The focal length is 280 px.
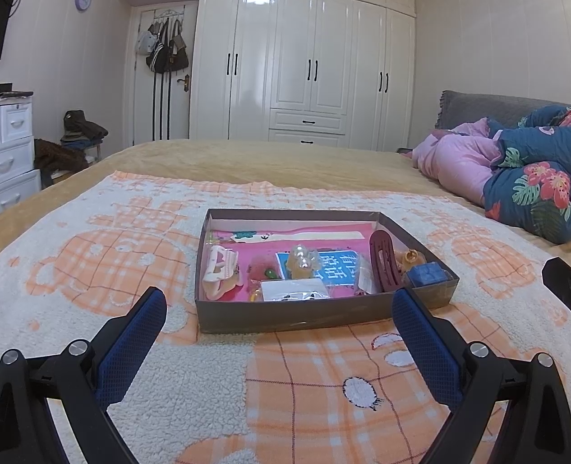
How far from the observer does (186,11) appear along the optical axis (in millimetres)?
2305

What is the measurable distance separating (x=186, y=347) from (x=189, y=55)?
325.2cm

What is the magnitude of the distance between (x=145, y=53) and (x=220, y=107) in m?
1.33

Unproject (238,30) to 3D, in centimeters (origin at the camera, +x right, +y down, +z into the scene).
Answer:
(-44.4, -195.4, 215.7)

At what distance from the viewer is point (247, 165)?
3.110 ft

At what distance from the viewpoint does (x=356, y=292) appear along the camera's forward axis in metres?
0.30

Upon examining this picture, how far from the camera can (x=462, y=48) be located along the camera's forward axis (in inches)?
65.85

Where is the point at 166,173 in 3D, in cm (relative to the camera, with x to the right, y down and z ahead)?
(-34.7, -16.7, 74.7)

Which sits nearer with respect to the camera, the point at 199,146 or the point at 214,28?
the point at 199,146

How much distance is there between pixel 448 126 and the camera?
1810 mm

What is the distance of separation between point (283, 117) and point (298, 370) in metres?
2.69

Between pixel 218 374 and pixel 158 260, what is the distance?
19.5 centimetres

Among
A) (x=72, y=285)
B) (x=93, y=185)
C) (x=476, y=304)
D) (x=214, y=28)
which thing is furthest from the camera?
(x=214, y=28)

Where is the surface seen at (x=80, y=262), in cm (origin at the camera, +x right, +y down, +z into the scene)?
(-27.2, 4.5, 29.6)

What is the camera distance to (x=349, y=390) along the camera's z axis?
0.19m

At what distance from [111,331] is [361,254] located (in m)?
0.38

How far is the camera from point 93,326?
0.21 meters

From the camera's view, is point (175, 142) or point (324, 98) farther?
point (324, 98)

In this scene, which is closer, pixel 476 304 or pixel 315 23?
pixel 476 304

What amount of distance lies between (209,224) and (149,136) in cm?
315.0

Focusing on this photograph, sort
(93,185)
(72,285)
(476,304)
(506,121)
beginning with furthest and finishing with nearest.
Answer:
(506,121)
(93,185)
(476,304)
(72,285)

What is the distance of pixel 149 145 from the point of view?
1316 mm

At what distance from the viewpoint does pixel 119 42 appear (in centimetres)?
219.3
